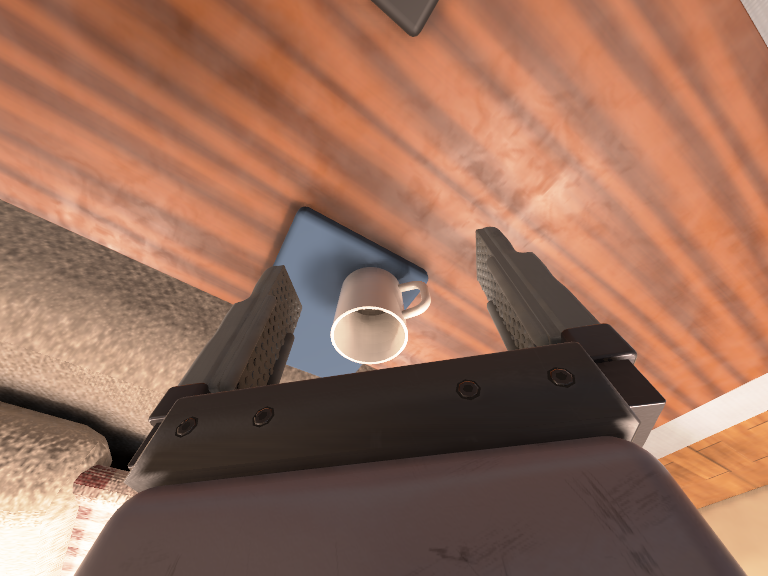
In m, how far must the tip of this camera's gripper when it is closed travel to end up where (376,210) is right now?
0.256

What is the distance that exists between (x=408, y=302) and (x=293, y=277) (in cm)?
16.7

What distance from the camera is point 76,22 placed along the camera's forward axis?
286mm

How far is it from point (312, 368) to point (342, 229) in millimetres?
259

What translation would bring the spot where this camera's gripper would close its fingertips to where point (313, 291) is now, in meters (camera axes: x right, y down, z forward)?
(-0.100, 0.014, 0.272)

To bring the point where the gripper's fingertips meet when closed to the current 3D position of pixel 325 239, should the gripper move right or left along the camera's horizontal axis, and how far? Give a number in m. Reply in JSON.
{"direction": "left", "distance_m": 0.074}

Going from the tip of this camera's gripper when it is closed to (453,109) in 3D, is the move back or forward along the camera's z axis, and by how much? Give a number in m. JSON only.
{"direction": "forward", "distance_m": 0.176}

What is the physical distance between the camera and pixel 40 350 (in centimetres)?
48.2

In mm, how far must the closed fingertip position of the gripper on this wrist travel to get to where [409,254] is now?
280

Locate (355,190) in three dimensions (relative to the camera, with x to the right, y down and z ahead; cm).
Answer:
(-3.6, -12.3, 37.7)

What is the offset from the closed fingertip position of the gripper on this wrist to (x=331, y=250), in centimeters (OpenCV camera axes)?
(-6.8, -4.0, 23.6)

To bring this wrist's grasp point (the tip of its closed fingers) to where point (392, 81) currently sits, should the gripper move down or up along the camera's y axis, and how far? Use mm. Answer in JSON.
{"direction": "up", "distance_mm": 210}

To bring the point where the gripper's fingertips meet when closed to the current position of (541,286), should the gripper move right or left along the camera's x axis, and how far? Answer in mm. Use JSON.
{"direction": "right", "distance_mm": 51}

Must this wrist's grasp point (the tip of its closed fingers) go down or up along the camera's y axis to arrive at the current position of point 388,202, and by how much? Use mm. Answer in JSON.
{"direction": "up", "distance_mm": 102}

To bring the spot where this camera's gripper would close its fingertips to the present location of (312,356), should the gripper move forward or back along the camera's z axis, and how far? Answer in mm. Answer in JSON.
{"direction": "forward", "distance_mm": 343}

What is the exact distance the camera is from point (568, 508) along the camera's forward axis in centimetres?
4.0

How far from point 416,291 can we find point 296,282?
17.0cm

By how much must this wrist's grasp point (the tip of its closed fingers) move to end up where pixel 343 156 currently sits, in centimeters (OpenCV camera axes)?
(-4.7, -14.8, 20.2)

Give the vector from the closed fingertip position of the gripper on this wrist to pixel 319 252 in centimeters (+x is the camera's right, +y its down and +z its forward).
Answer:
(-8.4, -3.8, 23.8)

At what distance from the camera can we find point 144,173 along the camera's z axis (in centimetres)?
36.3
